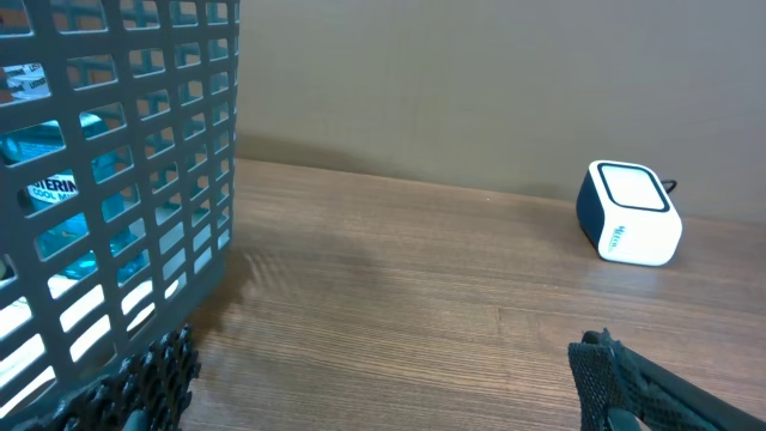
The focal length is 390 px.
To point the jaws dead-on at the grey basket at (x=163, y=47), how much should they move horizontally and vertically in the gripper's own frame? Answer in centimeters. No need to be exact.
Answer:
left: 12 / up: 6
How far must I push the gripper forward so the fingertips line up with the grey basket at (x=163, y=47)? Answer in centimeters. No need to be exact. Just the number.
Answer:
16
